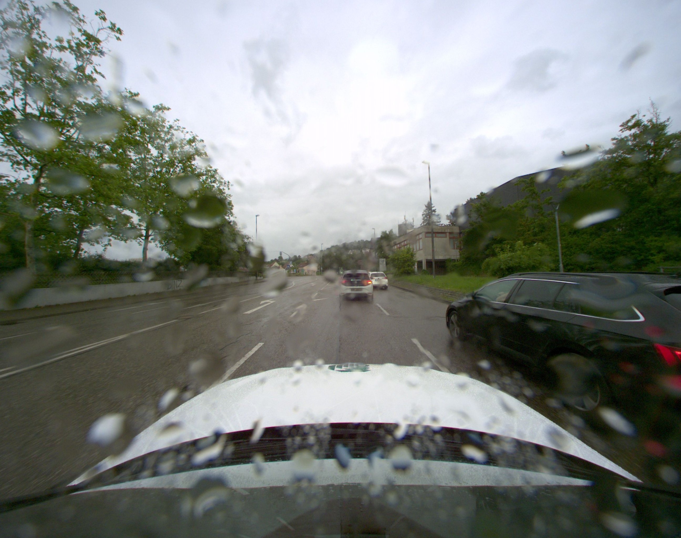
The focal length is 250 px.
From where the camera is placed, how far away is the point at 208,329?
22.1ft

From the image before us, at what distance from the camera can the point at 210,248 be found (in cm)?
2499

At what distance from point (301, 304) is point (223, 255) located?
24.0 meters

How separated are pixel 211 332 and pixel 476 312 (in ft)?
20.0

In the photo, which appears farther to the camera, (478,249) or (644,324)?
(478,249)

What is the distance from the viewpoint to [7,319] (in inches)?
364

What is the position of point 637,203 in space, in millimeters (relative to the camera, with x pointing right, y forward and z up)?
(20481, 17859, 4401)

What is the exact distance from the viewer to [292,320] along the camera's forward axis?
307 inches

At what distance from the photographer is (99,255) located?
19.1 metres

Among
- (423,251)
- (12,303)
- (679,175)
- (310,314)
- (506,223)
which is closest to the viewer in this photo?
(310,314)

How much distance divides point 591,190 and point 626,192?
2.88m

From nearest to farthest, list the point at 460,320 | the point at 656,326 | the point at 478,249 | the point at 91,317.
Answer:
1. the point at 656,326
2. the point at 460,320
3. the point at 91,317
4. the point at 478,249

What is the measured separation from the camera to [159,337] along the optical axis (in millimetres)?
5934

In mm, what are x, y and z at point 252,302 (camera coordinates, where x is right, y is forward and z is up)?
(-4577, 12507, -1706)

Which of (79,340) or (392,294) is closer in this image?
(79,340)

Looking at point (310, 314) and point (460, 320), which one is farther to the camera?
point (310, 314)

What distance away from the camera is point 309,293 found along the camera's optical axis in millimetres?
17009

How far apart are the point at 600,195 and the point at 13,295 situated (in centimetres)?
3165

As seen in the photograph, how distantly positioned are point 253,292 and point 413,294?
1158cm

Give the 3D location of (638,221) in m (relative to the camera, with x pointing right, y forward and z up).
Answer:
(17.74, 15.44, 2.74)

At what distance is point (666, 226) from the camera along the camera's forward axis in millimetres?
14450

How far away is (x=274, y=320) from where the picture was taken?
7787 mm

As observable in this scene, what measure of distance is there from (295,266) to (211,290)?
52648 millimetres
